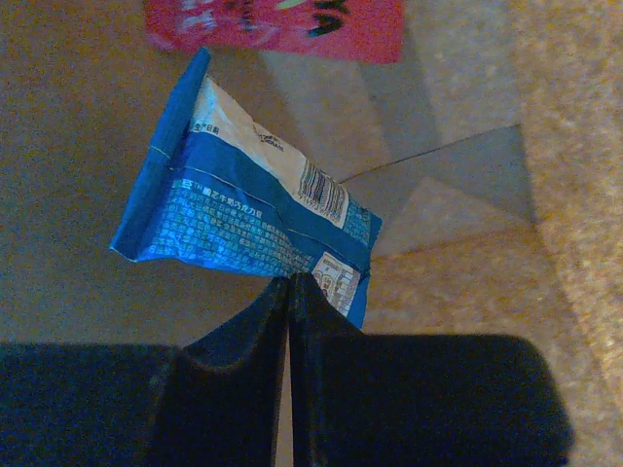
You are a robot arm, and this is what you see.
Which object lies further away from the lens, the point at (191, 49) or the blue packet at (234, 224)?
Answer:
point at (191, 49)
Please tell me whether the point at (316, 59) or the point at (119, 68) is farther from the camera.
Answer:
point at (316, 59)
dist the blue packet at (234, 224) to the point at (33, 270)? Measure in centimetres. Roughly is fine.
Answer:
8
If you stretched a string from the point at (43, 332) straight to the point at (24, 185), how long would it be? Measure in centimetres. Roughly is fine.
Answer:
5
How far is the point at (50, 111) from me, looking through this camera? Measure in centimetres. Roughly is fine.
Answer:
13
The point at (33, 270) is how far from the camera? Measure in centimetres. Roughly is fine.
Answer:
13
